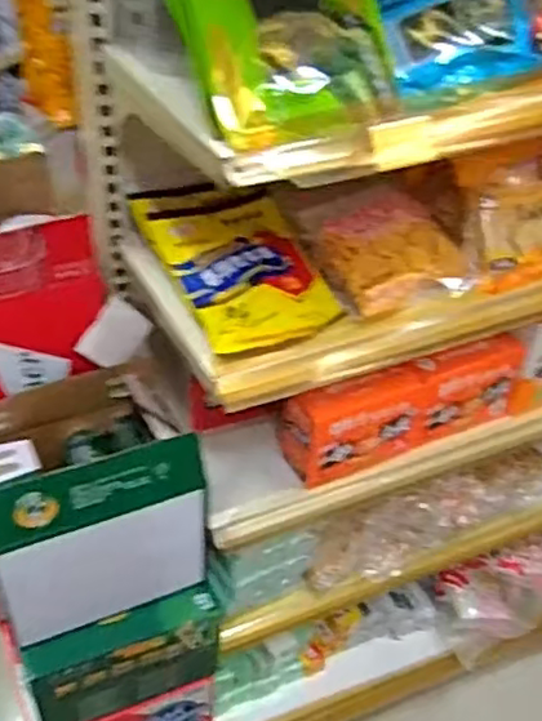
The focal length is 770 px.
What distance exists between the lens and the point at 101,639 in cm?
97.8

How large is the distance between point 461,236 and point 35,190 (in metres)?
0.581

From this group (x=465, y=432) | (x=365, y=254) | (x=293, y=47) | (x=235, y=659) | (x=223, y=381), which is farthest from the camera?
(x=235, y=659)

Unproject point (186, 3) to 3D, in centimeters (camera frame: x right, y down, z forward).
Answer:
(-7.4, -29.9, 67.1)

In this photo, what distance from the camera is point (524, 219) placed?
95.7cm

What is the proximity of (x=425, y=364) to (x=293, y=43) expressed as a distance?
0.451 m

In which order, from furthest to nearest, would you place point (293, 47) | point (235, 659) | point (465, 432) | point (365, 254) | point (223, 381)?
point (235, 659), point (465, 432), point (365, 254), point (223, 381), point (293, 47)

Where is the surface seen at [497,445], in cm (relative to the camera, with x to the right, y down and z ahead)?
(33.3, 13.2, 119.9)

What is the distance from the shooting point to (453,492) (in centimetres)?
121.2

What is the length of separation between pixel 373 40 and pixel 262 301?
0.291 m

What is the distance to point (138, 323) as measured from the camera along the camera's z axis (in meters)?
0.961

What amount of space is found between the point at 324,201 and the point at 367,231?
102 millimetres

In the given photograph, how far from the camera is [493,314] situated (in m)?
0.992

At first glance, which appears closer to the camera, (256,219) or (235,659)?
(256,219)

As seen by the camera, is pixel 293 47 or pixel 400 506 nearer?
pixel 293 47

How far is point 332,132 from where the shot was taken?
27.84 inches

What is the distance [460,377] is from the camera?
1.049 metres

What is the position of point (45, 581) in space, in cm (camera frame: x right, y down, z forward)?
(-28.7, 28.1, 93.9)

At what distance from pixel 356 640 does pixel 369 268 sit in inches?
30.78

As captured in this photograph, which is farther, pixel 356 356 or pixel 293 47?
pixel 356 356

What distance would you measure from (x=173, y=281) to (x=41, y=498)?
0.963 ft

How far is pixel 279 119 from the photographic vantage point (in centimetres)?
68.8

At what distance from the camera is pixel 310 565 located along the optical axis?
114.9cm
